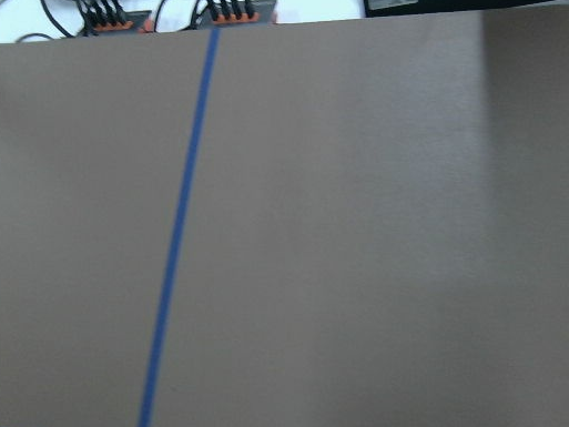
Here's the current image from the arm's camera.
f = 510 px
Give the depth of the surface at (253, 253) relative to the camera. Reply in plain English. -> The distance between the lens and the surface at (253, 253) is 43.2cm.
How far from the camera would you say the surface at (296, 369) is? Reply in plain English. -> The range from the camera to the surface at (296, 369) is 39.0cm.
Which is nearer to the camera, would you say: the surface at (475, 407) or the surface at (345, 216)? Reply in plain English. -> In the depth comparison of the surface at (475, 407) and the surface at (345, 216), the closer one is the surface at (475, 407).
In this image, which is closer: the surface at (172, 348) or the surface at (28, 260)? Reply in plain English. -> Comparing how far the surface at (172, 348) and the surface at (28, 260) are from the camera, the nearer is the surface at (172, 348).
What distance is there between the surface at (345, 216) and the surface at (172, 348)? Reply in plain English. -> distance from the surface at (345, 216) to the surface at (172, 348) is roughly 17.9cm
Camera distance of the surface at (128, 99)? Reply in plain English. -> The distance between the lens and the surface at (128, 99) is 52.7cm.
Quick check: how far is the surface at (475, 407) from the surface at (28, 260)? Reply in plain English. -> The distance from the surface at (475, 407) to the surface at (28, 260) is 41.2cm.
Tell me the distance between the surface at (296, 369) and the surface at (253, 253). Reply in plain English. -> The segment joining the surface at (296, 369) and the surface at (253, 253) has a length of 10.1cm.
